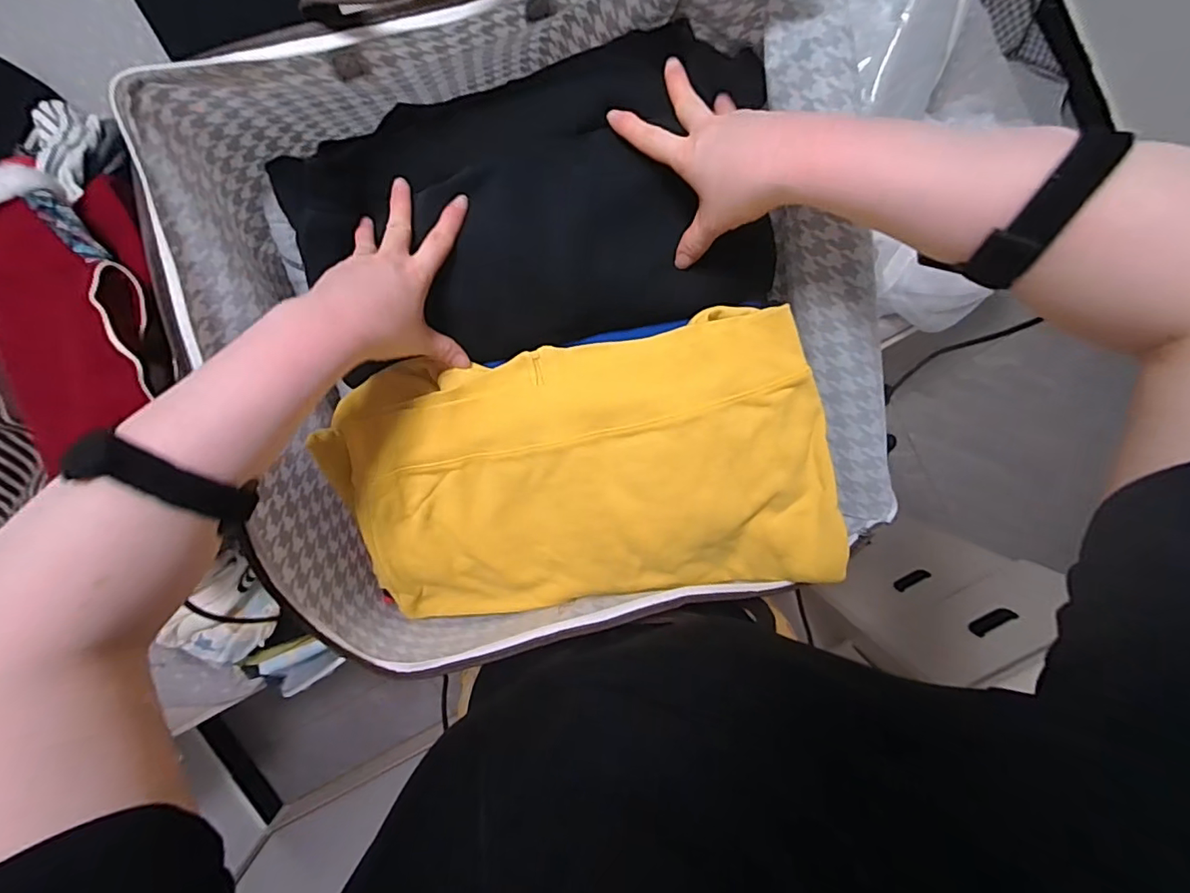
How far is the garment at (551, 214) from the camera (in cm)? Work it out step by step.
Opposite edges: (273, 195), (765, 88)
Physical size: about 40.6 cm
Size in the image = sqrt((765 - 273)^2 + (195 - 88)^2) = 504 px
Focal length: about 510 px
Distance from the camera = focal length * physical size / size in the image = 510 * 40.6 / 504 = 41.1 cm
